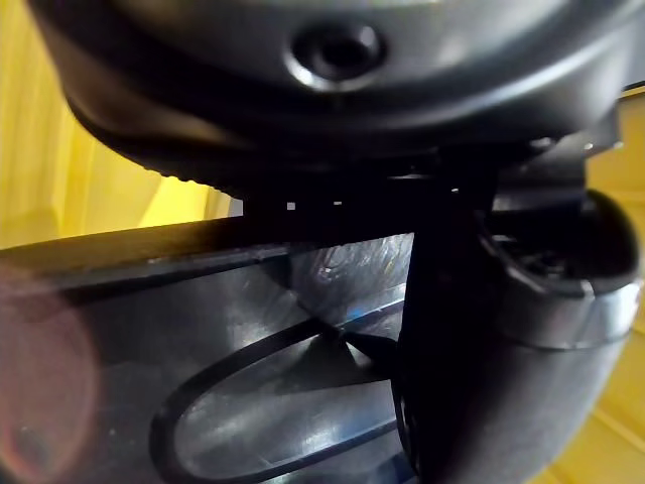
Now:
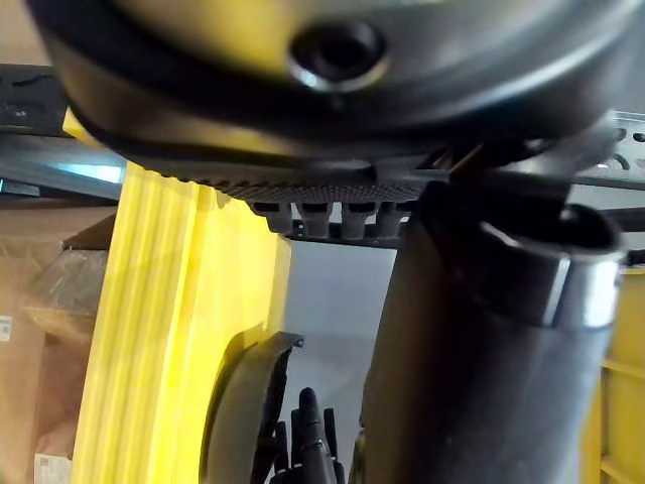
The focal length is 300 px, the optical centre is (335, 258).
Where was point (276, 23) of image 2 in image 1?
moved
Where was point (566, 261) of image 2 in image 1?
moved
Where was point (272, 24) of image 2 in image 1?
moved
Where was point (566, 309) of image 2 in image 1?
moved
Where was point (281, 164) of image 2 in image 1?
on the gripper
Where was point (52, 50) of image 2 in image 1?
on the gripper
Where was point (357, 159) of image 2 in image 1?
on the gripper
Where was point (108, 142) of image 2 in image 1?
on the gripper
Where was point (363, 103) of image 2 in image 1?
on the gripper
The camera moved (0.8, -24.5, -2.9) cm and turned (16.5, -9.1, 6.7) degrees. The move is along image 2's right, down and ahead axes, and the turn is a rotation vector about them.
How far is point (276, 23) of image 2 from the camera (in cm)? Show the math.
In image 1: it moved, so can't triangulate
Depth ~ 3.8 cm
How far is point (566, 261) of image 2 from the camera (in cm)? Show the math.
In image 1: it moved, so can't triangulate
Depth ~ 4.0 cm
